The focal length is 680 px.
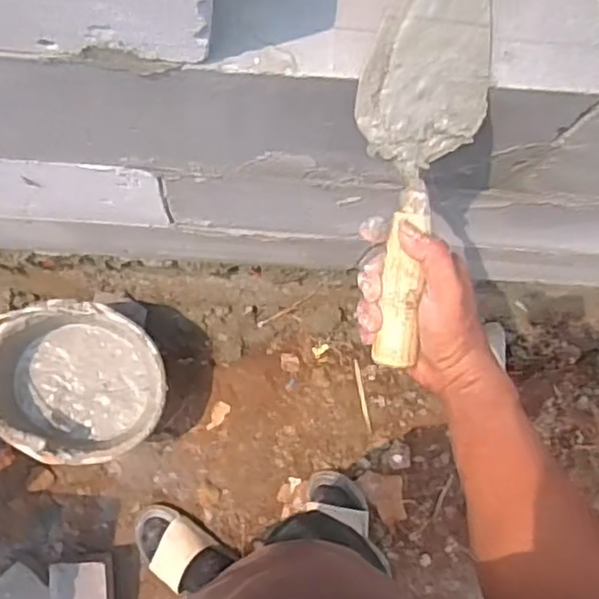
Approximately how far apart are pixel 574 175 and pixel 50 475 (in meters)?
0.980

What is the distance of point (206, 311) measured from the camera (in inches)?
48.90

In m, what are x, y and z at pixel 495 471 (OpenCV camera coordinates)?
(0.123, 0.109, 0.431)

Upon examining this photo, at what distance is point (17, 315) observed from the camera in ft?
3.378

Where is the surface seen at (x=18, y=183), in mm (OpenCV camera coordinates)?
(-307, -126, 726)

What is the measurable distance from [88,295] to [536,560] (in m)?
0.964

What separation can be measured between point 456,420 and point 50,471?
3.063ft

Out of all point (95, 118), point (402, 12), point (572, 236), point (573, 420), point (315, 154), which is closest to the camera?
point (402, 12)

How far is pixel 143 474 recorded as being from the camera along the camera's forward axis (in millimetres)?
1212

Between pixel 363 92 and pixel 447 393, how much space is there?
223 mm

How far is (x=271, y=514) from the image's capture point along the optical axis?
121.1 cm

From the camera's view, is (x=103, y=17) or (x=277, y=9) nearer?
(x=103, y=17)

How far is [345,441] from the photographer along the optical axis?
121.7 cm

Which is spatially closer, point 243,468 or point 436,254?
point 436,254

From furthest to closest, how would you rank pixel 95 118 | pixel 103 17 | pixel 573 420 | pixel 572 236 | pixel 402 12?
pixel 573 420
pixel 572 236
pixel 95 118
pixel 402 12
pixel 103 17

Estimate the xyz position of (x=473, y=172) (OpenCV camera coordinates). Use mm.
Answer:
(159, -116, 642)

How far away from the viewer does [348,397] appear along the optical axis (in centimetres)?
121.9

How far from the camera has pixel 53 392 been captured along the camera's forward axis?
1115 mm

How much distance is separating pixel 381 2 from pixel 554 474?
335mm

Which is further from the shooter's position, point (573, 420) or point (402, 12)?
point (573, 420)

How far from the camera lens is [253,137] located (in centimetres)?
60.0

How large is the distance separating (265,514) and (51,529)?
0.390m

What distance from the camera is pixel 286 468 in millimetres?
1217
